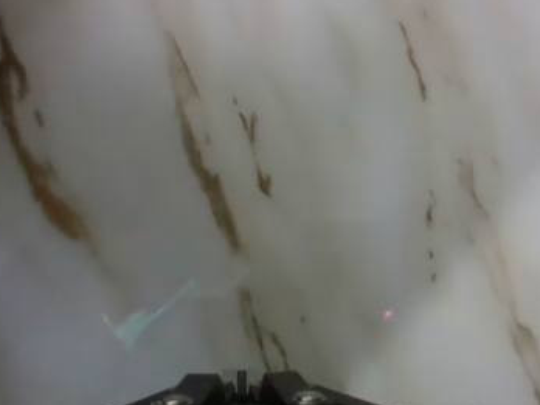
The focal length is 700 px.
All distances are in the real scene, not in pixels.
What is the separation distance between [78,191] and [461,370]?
0.189 metres

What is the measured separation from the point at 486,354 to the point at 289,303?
3.52 inches

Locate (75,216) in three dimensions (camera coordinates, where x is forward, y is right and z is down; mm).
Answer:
(318, -89, 6)

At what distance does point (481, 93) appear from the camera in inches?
12.56

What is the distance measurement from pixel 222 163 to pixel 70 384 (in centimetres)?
12.0

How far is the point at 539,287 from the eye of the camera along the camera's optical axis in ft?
1.034

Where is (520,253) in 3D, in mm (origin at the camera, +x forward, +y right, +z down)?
(316, 111, 23)

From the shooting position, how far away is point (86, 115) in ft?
1.049

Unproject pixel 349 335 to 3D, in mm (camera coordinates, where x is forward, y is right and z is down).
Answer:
(315, 36, 59)

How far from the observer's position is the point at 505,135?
318 mm

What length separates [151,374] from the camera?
1.031ft

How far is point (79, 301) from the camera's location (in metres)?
0.316

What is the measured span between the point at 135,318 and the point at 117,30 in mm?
133

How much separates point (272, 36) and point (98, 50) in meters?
0.080

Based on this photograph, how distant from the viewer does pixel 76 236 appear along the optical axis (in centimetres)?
31.7

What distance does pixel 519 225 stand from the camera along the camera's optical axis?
1.038ft

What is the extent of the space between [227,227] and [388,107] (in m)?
0.091

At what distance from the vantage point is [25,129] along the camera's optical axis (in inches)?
12.58
